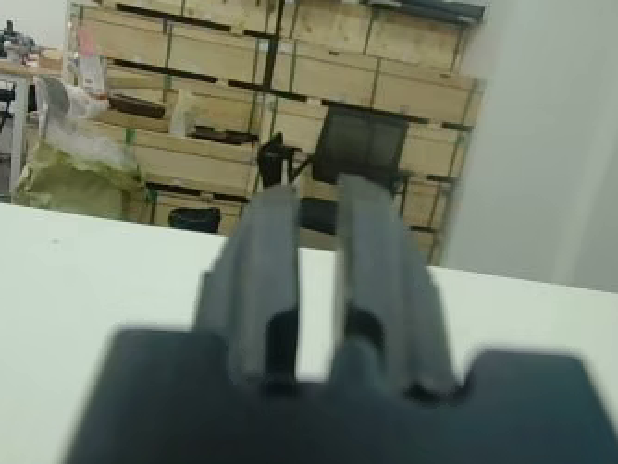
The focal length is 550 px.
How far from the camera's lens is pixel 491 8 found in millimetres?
2698

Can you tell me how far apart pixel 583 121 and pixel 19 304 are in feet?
8.81

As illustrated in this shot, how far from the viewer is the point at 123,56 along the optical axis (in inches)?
108.42

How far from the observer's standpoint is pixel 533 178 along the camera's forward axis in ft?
8.70

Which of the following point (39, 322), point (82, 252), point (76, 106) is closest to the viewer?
point (39, 322)

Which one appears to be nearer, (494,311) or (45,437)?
(45,437)

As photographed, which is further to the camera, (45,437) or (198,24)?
(198,24)

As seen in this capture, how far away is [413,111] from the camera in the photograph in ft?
9.10

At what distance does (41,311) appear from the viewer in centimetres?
40.4

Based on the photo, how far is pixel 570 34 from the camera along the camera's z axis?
2496 mm

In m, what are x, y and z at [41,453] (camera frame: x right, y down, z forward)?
(-0.132, 0.109, 0.268)

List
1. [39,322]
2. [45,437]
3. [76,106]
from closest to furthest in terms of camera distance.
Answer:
1. [45,437]
2. [39,322]
3. [76,106]

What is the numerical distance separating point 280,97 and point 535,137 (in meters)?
1.26

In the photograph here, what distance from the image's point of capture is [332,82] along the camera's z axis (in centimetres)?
274.0

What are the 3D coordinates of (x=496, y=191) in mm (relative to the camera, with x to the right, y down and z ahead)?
(930, -202, 2701)

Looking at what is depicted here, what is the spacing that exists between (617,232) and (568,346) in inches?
95.38

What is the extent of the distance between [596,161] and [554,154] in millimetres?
198

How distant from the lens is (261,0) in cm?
271.2

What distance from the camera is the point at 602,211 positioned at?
2594mm

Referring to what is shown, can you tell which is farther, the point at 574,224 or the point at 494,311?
the point at 574,224

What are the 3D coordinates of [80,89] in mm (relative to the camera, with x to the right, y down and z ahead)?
(-1093, -682, 2624)

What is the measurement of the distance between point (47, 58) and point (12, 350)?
3606 millimetres

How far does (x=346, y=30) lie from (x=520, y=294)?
2.40 m
